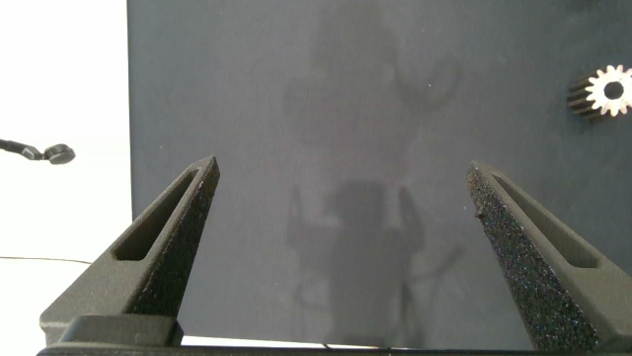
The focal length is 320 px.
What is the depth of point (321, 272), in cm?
32.5
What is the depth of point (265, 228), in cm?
33.2
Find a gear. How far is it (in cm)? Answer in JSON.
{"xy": [599, 95], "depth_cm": 26.5}
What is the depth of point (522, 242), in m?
0.089
